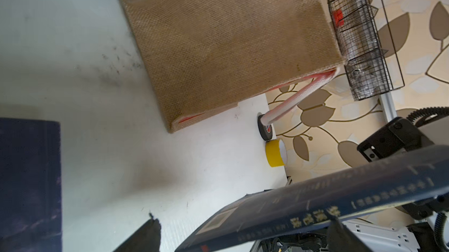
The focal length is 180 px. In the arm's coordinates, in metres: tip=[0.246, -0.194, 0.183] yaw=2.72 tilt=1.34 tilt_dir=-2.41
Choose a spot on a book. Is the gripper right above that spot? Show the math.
Book: pixel (322, 203)
Going straight down, the gripper lands at: (83, 245)
Gap right in the image ≈ 0.014 m
Gap up in the image ≈ 0.010 m
Image right, in the arm's axes = (cos(yaw), sin(yaw)) = (cos(2.72), sin(2.72)) = (-0.912, 0.409)
Image up, in the arm's axes = (-sin(yaw), cos(yaw)) = (-0.409, -0.912)
Move = gap right × image right + gap up × image up = 0.014 × (-0.912, 0.409) + 0.010 × (-0.409, -0.912) = (-0.017, -0.003) m
Target = tip + move = (0.246, -0.194) + (-0.017, -0.003) = (0.229, -0.197) m
Length of the move = √((-0.017)² + (-0.003)²) = 0.017 m
Lined up (within 0.02 m)? 0.017 < 0.02, so yes
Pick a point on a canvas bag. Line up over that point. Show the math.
Canvas bag: pixel (233, 49)
Going straight down, the gripper lands at: (83, 245)
Gap right in the image ≈ 0.020 m
Gap up in the image ≈ 0.205 m
Image right, in the arm's axes = (cos(yaw), sin(yaw)) = (cos(2.72), sin(2.72)) = (-0.912, 0.409)
Image up, in the arm's axes = (-sin(yaw), cos(yaw)) = (-0.409, -0.912)
Move = gap right × image right + gap up × image up = 0.020 × (-0.912, 0.409) + 0.205 × (-0.409, -0.912) = (-0.102, -0.179) m
Target = tip + move = (0.246, -0.194) + (-0.102, -0.179) = (0.144, -0.373) m
Length of the move = √((-0.102)² + (-0.179)²) = 0.206 m
Lined up already (within 0.02 m)? 0.206 ≥ 0.02, so no
